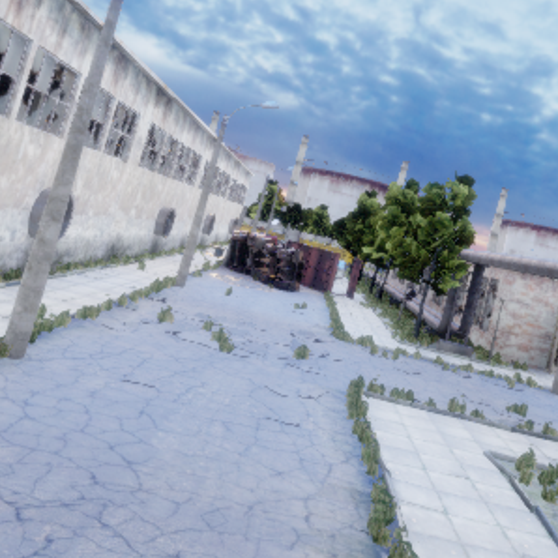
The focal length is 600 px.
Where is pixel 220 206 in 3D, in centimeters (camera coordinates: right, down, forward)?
(-610, -814, 6578)

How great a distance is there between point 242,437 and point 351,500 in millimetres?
2810

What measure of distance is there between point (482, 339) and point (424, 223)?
7.67 m

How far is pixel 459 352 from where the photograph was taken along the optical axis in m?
30.2

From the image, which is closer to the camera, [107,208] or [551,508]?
[551,508]

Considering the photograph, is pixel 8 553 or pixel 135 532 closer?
pixel 8 553

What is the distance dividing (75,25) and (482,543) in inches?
813

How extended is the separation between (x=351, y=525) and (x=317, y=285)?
36743mm

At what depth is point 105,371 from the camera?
15025mm

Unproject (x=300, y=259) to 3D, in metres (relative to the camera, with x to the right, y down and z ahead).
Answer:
(1.63, -1.52, 40.91)

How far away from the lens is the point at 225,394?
15.4m

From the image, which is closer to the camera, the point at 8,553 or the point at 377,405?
the point at 8,553

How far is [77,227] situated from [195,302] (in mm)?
6249

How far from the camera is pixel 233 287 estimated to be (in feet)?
119

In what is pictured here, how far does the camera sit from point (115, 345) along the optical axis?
17.5m

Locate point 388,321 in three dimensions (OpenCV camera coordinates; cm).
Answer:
(711, 250, 3827)

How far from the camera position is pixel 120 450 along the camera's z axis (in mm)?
10995

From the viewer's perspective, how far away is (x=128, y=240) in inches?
1426

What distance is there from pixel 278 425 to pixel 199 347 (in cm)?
619

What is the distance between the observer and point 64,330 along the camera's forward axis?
17.8 metres

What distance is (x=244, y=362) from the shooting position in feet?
62.2

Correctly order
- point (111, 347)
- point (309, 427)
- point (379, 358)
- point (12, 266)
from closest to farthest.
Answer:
point (309, 427)
point (111, 347)
point (12, 266)
point (379, 358)

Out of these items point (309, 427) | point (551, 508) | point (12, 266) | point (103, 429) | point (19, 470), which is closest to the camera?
point (19, 470)
